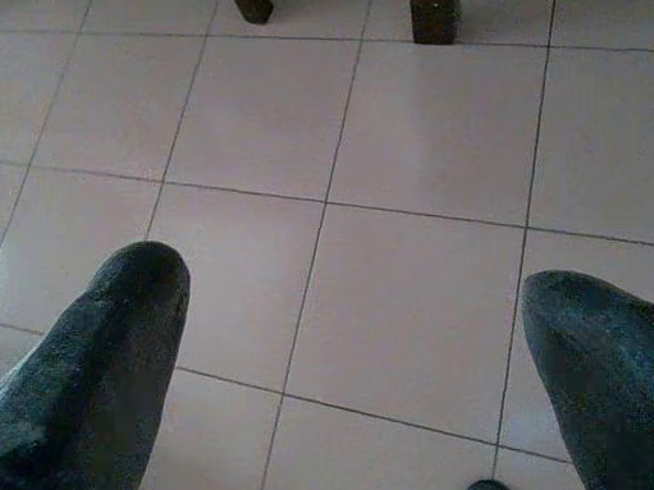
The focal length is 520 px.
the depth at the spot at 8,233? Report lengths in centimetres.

93 cm

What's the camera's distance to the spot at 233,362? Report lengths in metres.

0.77 m

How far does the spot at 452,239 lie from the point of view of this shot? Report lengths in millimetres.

732 mm

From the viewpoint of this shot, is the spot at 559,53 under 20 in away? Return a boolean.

false

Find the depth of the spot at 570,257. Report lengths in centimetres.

68 cm

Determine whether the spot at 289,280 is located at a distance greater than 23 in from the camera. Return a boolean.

true

